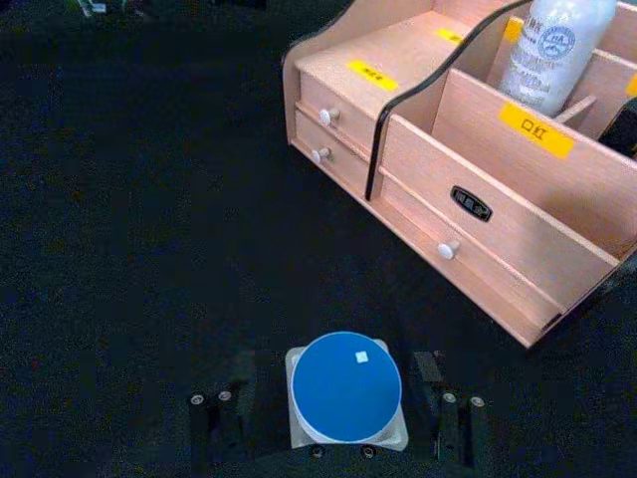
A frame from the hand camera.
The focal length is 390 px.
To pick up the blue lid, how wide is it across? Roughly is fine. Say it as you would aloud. fifty-two millimetres
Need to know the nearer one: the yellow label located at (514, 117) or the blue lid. the blue lid
